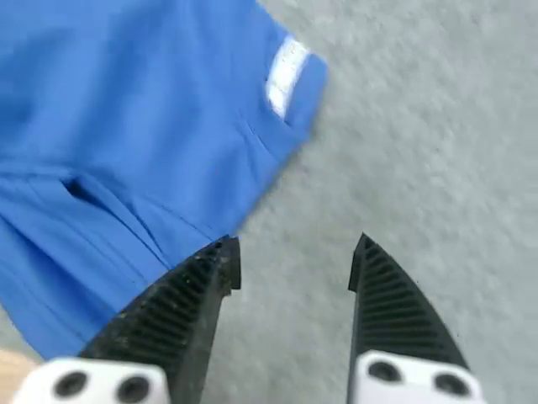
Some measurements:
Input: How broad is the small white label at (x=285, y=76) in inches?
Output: 0.7 inches
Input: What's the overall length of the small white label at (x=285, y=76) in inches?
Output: 1.8 inches
